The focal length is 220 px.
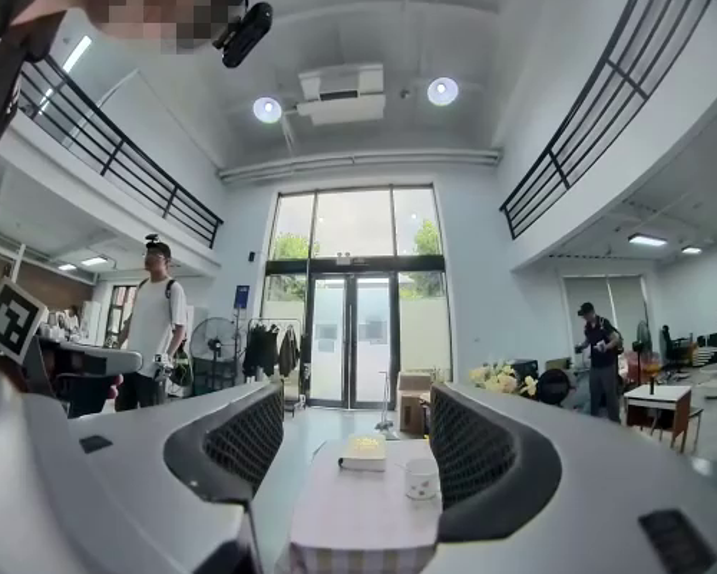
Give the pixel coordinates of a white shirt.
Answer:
(154, 333)

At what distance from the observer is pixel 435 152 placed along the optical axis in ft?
11.980

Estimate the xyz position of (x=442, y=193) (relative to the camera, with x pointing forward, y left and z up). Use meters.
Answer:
(3.896, -1.669, 1.846)

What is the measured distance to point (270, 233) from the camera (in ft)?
13.661

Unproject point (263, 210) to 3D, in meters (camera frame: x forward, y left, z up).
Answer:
(4.144, 2.008, 1.609)

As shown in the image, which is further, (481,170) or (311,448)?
(481,170)

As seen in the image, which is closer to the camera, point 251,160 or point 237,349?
point 237,349

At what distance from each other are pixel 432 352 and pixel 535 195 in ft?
9.914

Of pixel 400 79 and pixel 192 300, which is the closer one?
pixel 400 79

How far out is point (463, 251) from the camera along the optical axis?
140.40 inches

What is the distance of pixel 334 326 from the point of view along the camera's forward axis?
371.8 cm

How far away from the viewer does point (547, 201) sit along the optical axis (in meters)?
2.481

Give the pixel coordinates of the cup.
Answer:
(420, 480)

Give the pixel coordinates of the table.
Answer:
(354, 534)

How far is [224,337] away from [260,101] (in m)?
3.899

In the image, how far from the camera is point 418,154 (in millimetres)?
3713

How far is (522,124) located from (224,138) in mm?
5952

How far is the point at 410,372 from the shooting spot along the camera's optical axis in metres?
3.187

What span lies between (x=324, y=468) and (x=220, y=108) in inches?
228.45

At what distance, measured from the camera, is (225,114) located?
3.356 m
